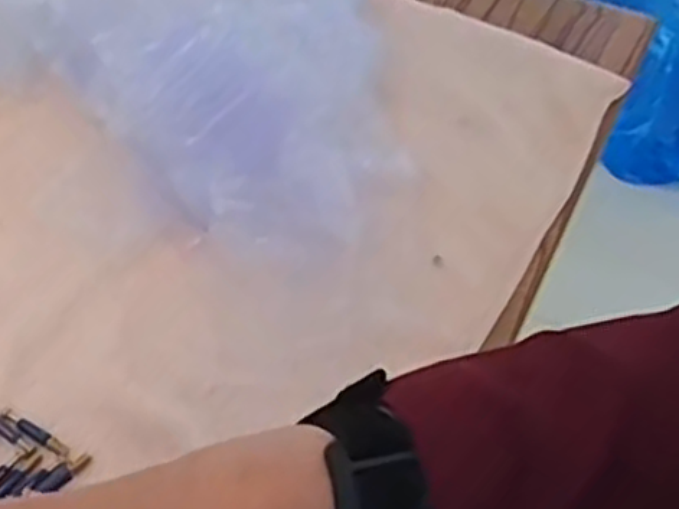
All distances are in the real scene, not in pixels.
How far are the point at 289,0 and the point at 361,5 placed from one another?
0.205 ft

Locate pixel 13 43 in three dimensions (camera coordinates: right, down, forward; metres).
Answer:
(-0.208, -0.134, 0.624)

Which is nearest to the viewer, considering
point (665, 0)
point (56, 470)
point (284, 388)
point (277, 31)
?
point (56, 470)

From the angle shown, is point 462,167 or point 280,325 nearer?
point 280,325

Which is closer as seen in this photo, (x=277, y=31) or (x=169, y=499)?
(x=169, y=499)

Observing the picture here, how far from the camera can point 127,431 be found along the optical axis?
1.480 feet

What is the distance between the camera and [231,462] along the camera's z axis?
11.32 inches

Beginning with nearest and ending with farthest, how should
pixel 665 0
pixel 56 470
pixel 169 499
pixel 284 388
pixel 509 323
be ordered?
1. pixel 169 499
2. pixel 56 470
3. pixel 284 388
4. pixel 509 323
5. pixel 665 0

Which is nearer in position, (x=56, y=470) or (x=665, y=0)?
(x=56, y=470)

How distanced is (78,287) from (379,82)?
9.00 inches

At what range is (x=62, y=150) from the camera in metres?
0.581

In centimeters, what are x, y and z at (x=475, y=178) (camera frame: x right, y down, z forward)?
(7.8, -4.4, 59.3)

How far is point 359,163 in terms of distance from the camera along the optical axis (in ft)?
1.855

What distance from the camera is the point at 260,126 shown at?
53.2 centimetres

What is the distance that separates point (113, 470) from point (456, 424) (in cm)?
19.1

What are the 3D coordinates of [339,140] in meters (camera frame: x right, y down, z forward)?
(-0.001, -0.064, 0.566)

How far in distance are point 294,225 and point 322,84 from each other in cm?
10.1

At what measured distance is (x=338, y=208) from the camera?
1.777 ft

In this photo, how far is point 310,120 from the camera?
0.559 metres

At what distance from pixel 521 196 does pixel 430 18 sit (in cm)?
16.0

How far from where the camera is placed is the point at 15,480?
429mm

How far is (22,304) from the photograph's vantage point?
0.505 metres

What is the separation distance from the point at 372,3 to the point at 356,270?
220 millimetres
